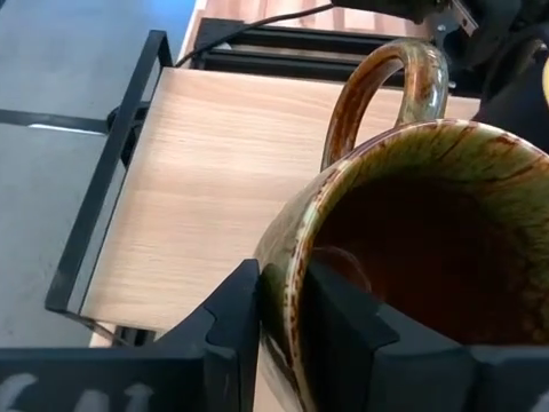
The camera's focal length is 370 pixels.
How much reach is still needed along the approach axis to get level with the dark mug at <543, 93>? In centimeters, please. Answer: Approx. 4.6 cm.
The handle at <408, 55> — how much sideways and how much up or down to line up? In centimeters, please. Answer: 4.0 cm right, then 6.1 cm up.
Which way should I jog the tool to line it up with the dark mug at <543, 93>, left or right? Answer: Right.
